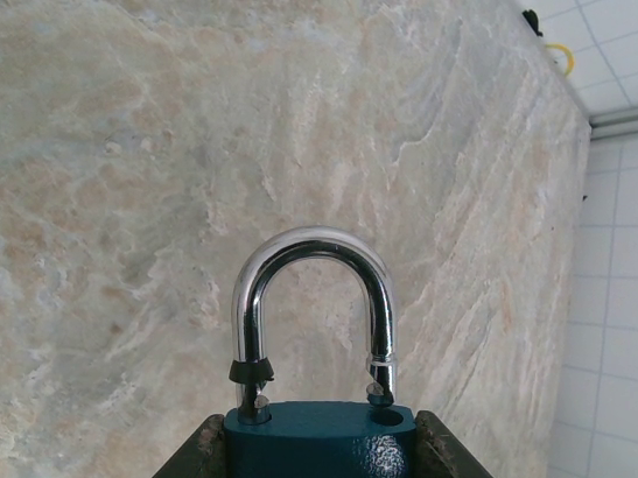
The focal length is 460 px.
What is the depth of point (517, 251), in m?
0.490
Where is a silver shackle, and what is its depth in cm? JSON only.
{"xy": [301, 244], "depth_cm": 8.3}
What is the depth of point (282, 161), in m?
0.274
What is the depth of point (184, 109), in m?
0.232
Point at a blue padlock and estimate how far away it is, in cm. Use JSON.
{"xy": [321, 471], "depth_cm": 8.2}
